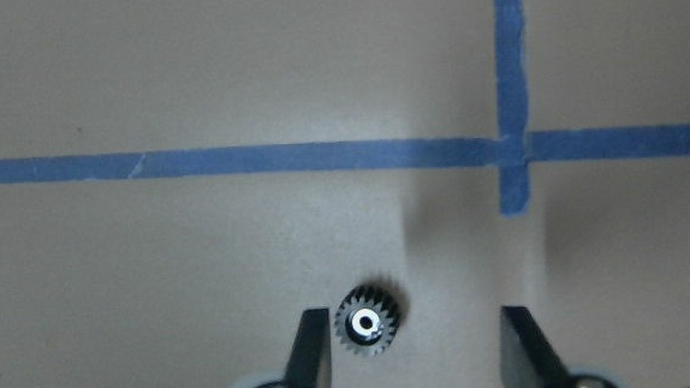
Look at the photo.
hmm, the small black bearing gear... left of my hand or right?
Left
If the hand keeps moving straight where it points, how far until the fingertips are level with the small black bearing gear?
0.033 meters
